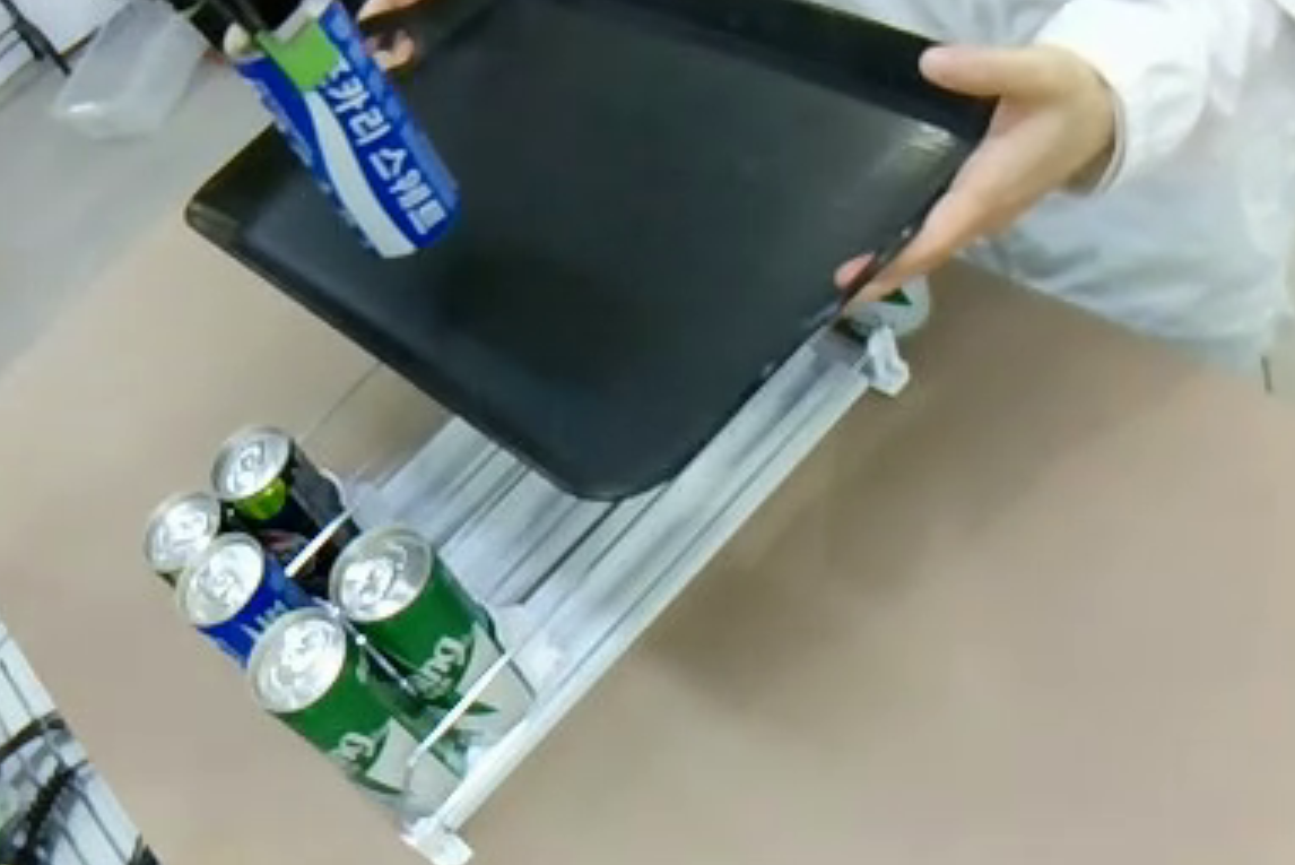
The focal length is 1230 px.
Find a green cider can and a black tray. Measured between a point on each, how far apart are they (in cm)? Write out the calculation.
Green cider can: pixel (394, 585), depth ≈ 53.9 cm
Black tray: pixel (672, 144), depth ≈ 60.9 cm
Gap in the image plane ≈ 25.6 cm
Depth gap = 60.9 − 53.9 = 7.0 cm
Distance = √(gap in the image plane² + depth gap²) = √(25.6² + 7.0²) = 26.5 cm
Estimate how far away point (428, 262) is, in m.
0.624
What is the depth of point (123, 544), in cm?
83.5
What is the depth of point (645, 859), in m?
0.584
